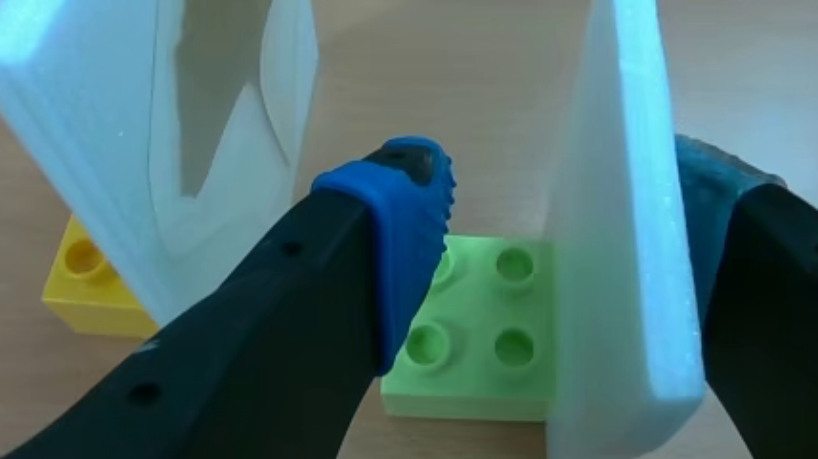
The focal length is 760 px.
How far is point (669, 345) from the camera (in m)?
0.068
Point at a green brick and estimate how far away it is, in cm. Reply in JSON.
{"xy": [478, 360], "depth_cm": 14.1}
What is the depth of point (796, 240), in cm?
9.9
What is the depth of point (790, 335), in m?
0.099
